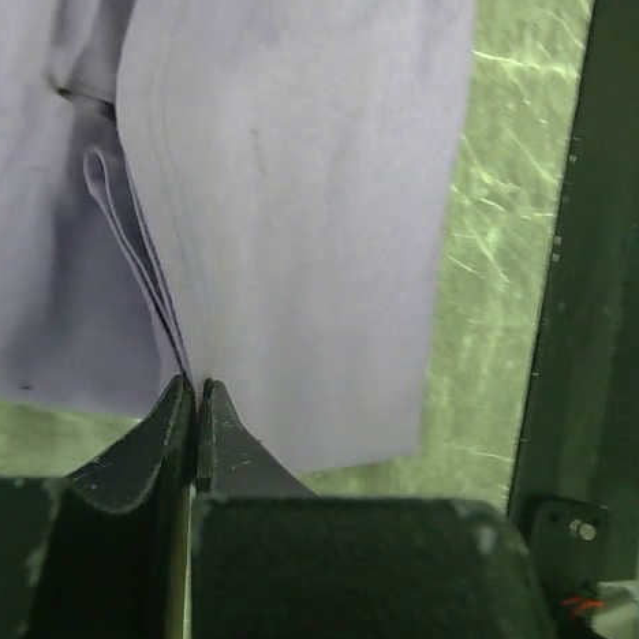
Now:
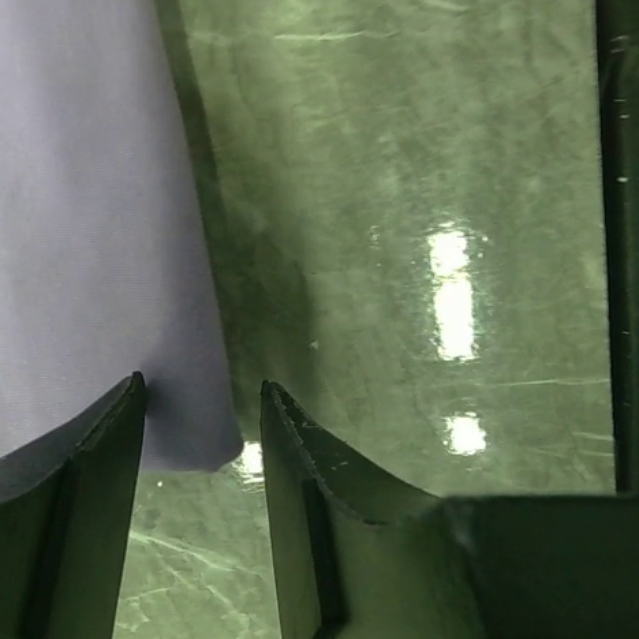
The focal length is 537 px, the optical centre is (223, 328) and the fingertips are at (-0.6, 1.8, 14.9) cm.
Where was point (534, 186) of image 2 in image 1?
[510, 365]
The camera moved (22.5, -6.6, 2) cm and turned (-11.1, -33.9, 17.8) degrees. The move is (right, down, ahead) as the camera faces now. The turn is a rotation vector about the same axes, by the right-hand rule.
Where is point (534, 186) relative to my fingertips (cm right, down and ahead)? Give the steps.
Same point in image 1: (510, 365)
Lens distortion: small
Without the rotation = (510, 365) rotated by (11.1, 33.9, -17.8) degrees = (1227, -13)
Disparity in x = 1227 - 534 = 693 px
Pixels from centre = 1227 - 223 = 1004 px
Depth = (focal length · move right - pixels from centre · move ahead) / disparity = (537 · 22.5 - 1004 · 2) / 693 = (12082.5 - 2008) / 693 = 10074.5 / 693 = 14.5 cm
Right of the camera = (x - centre x) · depth / focal length = (534 - 223) · 14.5 / 537 = 8.4 cm
Down from the camera = (y - centre y) · depth / focal length = (186 - 328) · 14.5 / 537 = -3.8 cm
Offset = (right, down, depth) - fingertips = (8.4, -3.8, 14.5) - (-0.6, 1.8, 14.9) = (9.0, -5.6, -0.4) cm
Between the fingers? no
